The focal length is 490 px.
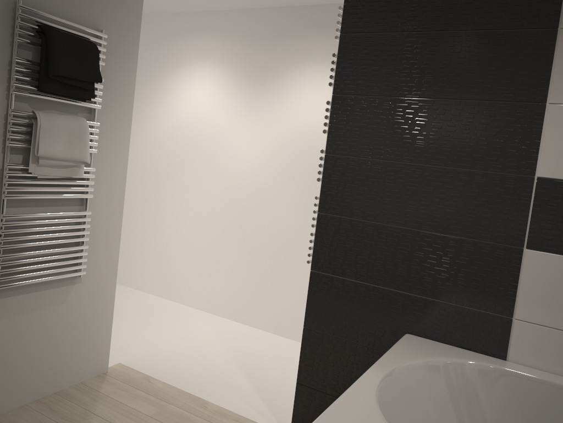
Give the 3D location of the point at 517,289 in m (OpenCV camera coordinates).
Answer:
(0.92, 0.37, 1.91)

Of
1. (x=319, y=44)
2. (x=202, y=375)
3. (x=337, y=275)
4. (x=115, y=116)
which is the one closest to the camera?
(x=337, y=275)

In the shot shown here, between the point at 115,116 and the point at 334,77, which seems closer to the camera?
the point at 334,77

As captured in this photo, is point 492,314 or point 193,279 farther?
point 193,279

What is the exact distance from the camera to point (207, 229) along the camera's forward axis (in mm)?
4141

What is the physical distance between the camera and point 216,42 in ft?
13.4

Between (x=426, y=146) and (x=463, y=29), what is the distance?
49cm

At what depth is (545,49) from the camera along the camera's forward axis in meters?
1.85

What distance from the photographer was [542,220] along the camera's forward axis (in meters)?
1.86

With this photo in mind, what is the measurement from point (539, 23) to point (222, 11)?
278 centimetres

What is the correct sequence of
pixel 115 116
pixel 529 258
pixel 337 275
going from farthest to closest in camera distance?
1. pixel 115 116
2. pixel 337 275
3. pixel 529 258

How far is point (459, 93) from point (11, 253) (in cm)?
209

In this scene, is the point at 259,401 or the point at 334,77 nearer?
the point at 334,77

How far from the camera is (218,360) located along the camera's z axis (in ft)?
10.6

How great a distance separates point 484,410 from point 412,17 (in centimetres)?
161

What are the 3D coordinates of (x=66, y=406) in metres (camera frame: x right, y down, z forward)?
(-1.08, 1.06, 2.45)

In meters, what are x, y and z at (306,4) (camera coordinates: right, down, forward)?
(0.19, -1.43, 3.66)

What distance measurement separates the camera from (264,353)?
3.42 meters

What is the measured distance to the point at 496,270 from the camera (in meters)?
1.94

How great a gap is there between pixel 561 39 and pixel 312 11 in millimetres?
2145

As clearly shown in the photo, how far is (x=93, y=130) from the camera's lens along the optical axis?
98.2 inches

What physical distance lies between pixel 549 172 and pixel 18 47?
227 centimetres

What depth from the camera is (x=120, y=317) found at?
379cm
